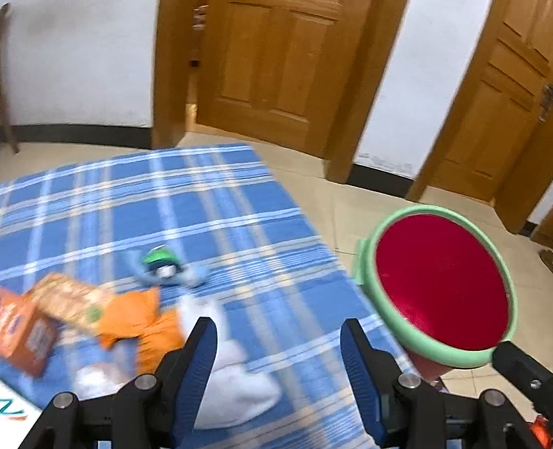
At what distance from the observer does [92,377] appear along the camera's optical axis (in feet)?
0.451

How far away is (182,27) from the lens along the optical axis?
107.2cm

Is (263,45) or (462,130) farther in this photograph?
(462,130)

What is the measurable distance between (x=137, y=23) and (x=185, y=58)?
0.317 m

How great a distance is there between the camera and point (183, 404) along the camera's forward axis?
0.234 feet

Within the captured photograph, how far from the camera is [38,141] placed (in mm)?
1334

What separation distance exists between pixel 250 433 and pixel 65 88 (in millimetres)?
1691

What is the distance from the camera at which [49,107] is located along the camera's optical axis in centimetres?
120.1

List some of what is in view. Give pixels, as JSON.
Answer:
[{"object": "orange packets", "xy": [17, 332]}]

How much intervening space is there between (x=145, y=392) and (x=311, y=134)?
159.2 centimetres

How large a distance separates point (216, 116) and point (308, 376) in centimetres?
163.8

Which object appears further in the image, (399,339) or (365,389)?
(399,339)

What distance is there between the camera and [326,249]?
305 mm

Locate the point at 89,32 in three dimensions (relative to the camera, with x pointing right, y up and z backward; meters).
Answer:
(-0.864, 0.913, -0.963)

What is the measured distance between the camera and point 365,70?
1096 mm

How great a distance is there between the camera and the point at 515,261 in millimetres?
1343

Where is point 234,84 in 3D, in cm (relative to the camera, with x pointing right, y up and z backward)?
(-23.0, 76.2, -148.5)

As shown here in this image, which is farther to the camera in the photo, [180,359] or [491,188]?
[491,188]
